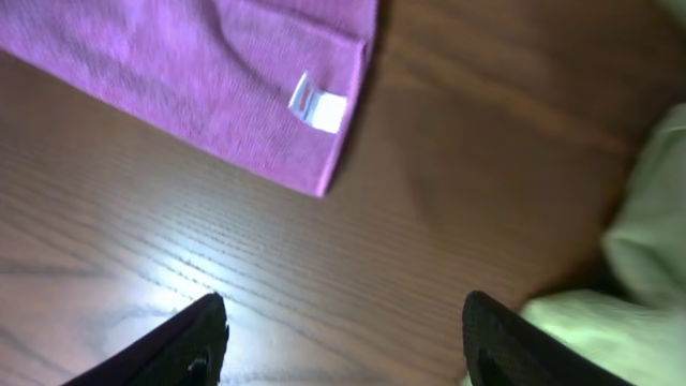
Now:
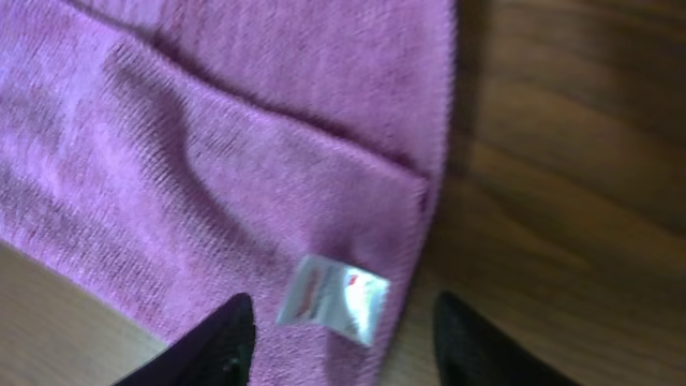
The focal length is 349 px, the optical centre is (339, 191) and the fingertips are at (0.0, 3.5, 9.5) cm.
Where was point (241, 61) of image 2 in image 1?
out of view
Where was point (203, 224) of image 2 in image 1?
[237, 70]
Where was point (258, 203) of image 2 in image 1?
[270, 60]
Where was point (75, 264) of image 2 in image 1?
[146, 103]
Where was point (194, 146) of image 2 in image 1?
[227, 26]
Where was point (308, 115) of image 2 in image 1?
[296, 12]
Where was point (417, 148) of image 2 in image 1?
[359, 30]
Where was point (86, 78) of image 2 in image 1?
out of view
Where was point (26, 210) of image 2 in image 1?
[103, 70]
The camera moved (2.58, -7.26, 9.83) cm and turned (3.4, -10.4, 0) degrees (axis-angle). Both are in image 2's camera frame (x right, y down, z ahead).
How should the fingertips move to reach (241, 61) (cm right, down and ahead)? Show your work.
In image 1: out of view, so can't triangulate
Depth by eye ≈ 13.1 cm
Right of the camera = (x - centre x) * depth / focal length = (241 - 339) * 13.1 / 349 = -3.7 cm
Down from the camera = (y - centre y) * depth / focal length = (61 - 191) * 13.1 / 349 = -4.9 cm
Offset = (right, down, depth) - fingertips = (-3.7, -4.9, 13.1) - (0.0, 3.5, 9.5) = (-3.7, -8.4, 3.6) cm
Between the fingers? no
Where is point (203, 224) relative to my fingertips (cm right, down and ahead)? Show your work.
In image 1: (237, 70)
Lens distortion: small
With the camera's turn undone = (237, 70) rotated by (-3.4, 10.4, 0) degrees = (304, 97)
Parallax in y = 97 - 224 = -127 px
Pixels from centre = 97 - 191 = -94 px
Depth = (focal length * move down - pixels from centre * move ahead) / parallax = (349 * (-7.26) - (-94) * 9.83) / (-127) = (-2533.74 - (-924.02)) / (-127) = -1609.72 / (-127) = 12.7 cm
Right of the camera = (x - centre x) * depth / focal length = (203 - 339) * 12.7 / 349 = -4.9 cm
Down from the camera = (y - centre y) * depth / focal length = (224 - 191) * 12.7 / 349 = 1.2 cm
Offset = (right, down, depth) - fingertips = (-4.9, 1.2, 12.7) - (0.0, 3.5, 9.5) = (-4.9, -2.3, 3.2) cm
Between the fingers? no
